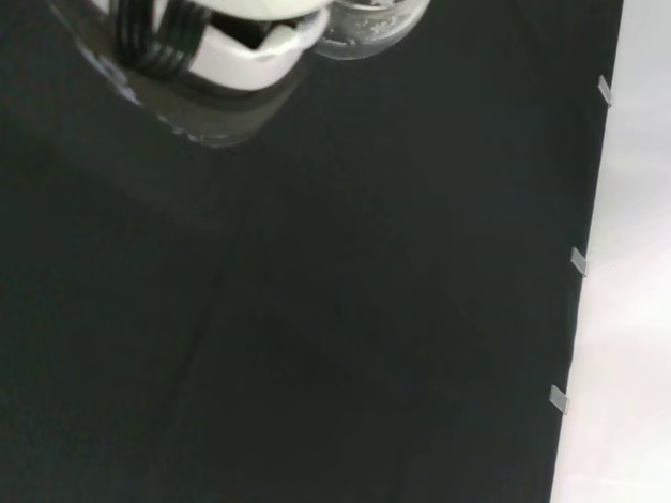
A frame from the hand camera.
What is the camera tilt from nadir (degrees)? 48
